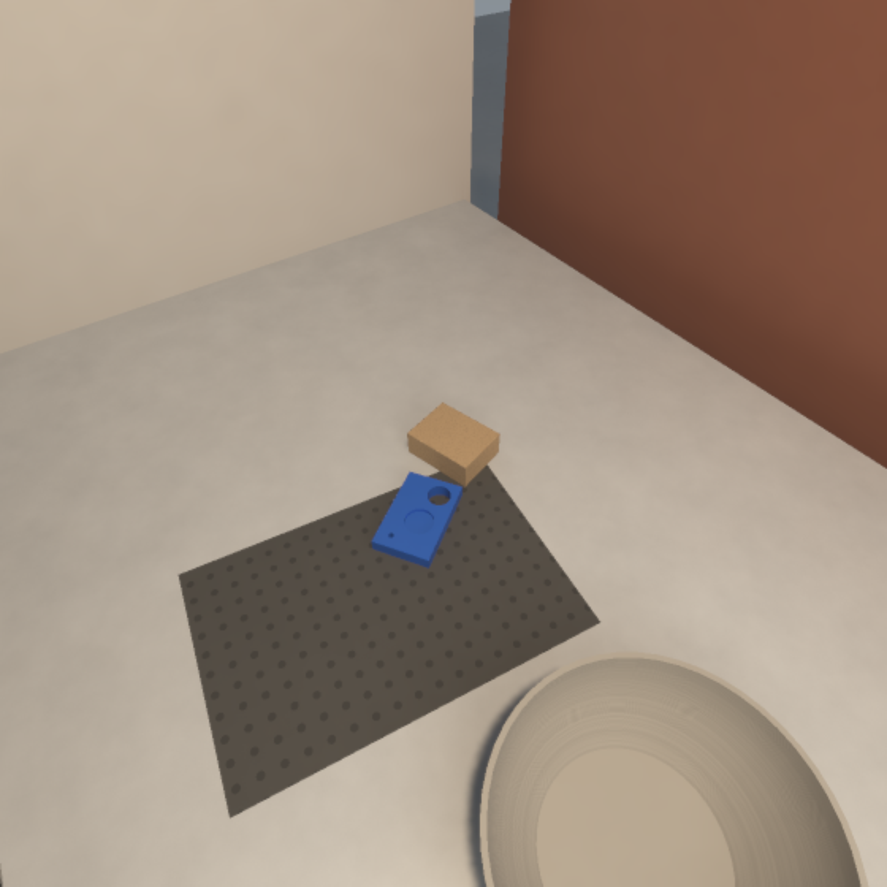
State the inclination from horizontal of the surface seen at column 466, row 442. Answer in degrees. 0 deg
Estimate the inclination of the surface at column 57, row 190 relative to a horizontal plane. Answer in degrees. 90 deg
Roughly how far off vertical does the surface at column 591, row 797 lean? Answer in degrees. 90 deg
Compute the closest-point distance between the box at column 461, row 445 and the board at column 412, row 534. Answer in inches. 0.4 in
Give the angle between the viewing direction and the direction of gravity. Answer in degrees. 42 deg
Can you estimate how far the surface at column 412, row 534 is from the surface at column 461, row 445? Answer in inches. 4.1 in
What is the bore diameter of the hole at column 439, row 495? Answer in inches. 0.9 in
